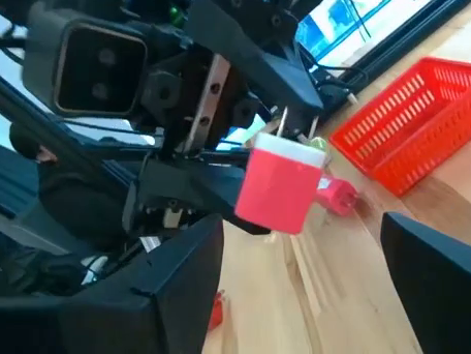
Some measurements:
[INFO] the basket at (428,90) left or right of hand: right
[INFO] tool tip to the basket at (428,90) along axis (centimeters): 31.9
